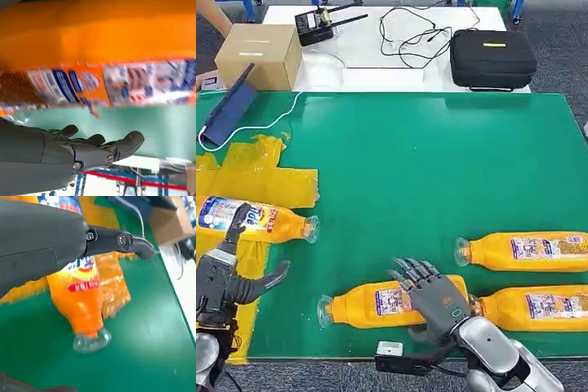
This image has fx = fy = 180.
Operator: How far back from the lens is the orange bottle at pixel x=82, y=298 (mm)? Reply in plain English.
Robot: 301 mm or so.
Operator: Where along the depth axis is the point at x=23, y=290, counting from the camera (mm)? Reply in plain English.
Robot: Looks like 291 mm.
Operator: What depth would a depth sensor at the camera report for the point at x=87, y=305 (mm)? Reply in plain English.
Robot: The depth is 302 mm.
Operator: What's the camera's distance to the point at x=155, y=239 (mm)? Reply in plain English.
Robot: Somewhere near 774 mm.
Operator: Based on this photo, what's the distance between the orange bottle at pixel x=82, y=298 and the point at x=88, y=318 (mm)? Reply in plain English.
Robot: 35 mm or so.
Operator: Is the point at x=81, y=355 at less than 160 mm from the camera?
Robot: No.
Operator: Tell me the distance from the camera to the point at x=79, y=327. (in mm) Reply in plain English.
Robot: Looks like 298 mm.
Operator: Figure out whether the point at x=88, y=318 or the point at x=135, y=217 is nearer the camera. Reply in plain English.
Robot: Pretty sure it's the point at x=88, y=318.
